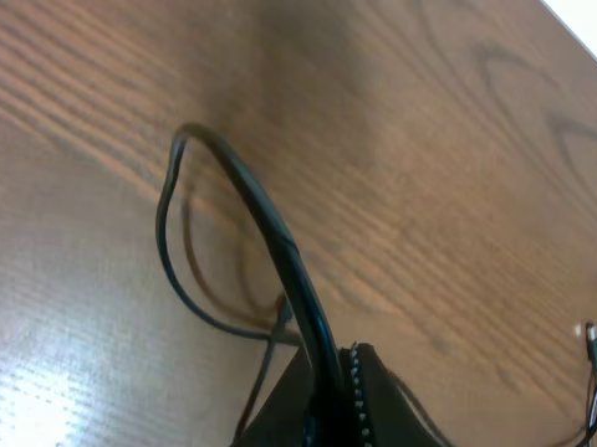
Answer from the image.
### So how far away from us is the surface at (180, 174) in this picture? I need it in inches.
roughly 10.5 in

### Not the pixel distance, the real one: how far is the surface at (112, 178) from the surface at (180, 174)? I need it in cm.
roughly 3.9 cm

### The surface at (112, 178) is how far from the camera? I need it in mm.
roughly 254 mm

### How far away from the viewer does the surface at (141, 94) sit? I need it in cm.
roughly 26.0 cm

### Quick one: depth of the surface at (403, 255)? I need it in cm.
roughly 31.7 cm

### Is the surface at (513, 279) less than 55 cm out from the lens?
yes

